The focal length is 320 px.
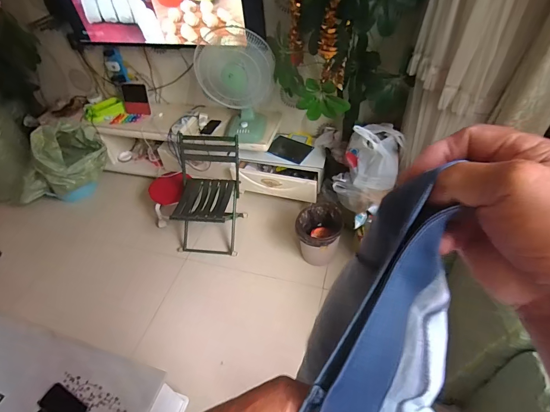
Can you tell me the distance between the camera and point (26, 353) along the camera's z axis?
1181mm

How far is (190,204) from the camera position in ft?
6.063

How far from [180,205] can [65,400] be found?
40.24 inches

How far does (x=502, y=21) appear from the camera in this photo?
1.045 m

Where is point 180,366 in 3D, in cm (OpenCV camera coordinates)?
(-45.2, 76.5, 153.0)

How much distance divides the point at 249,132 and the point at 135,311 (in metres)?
1.164

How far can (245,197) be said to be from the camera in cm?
213.1

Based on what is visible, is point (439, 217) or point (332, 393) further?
point (332, 393)

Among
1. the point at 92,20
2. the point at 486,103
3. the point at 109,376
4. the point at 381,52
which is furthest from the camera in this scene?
the point at 92,20

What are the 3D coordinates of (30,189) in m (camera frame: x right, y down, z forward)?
(-1.644, -0.112, 2.164)

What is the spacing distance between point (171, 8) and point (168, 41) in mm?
173

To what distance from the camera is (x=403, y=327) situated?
23.4 centimetres

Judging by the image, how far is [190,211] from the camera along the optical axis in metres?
1.807

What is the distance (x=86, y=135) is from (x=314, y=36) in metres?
1.658

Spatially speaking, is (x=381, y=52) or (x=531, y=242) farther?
(x=381, y=52)

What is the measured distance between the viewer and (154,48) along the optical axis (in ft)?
6.832

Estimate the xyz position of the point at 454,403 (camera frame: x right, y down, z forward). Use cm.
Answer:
(72.0, 79.7, 129.5)

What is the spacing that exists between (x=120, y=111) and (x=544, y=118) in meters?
2.385

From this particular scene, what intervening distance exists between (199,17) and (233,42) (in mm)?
223

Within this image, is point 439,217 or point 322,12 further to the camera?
point 322,12

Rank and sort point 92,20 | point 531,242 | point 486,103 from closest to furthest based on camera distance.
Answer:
point 531,242 → point 486,103 → point 92,20

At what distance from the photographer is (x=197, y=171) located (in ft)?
6.981

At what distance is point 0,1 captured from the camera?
76.81 inches
